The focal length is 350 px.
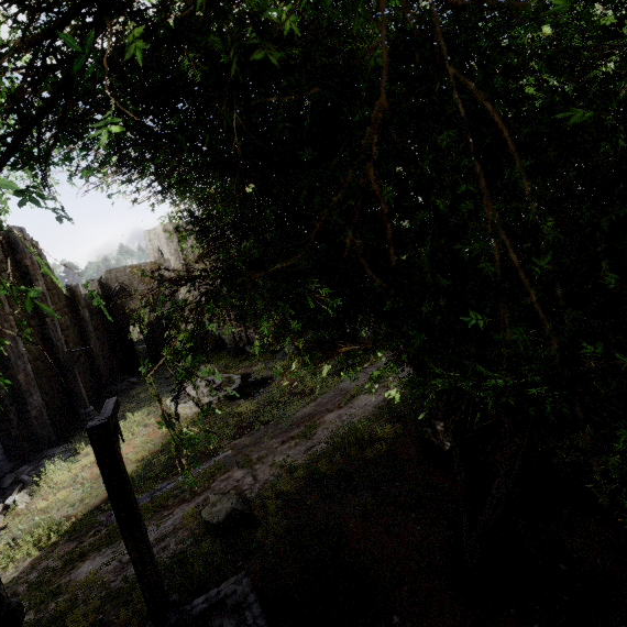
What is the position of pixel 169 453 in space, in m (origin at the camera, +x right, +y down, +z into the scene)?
(-6.05, 5.88, 14.80)

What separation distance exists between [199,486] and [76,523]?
413cm

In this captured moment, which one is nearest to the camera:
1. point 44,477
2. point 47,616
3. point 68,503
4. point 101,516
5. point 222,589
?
point 222,589

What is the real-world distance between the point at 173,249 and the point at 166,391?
17753mm

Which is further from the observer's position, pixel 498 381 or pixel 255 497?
pixel 255 497

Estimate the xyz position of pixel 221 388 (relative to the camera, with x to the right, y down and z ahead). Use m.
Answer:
(-5.29, 4.29, 20.13)

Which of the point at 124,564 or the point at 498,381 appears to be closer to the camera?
the point at 498,381

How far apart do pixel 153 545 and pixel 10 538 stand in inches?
242

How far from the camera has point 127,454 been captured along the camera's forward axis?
1557 cm

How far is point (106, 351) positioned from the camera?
29.5 meters

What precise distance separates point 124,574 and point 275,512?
4.18 metres

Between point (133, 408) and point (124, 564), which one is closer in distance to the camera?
point (124, 564)

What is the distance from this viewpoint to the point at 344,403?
15.7 m

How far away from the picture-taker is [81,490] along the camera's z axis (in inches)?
536

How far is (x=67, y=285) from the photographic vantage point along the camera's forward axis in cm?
2622

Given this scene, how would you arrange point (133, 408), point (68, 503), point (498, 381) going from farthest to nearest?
point (133, 408) > point (68, 503) > point (498, 381)

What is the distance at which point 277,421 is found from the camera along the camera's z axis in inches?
611

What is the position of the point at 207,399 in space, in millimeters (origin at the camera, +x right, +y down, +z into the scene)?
(-5589, 4503, 18420)

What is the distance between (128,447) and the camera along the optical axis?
16.4 meters

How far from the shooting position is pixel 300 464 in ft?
40.3

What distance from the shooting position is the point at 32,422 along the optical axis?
58.2ft

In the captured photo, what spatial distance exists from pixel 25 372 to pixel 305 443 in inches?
611

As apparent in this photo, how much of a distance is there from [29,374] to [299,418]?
1479 cm
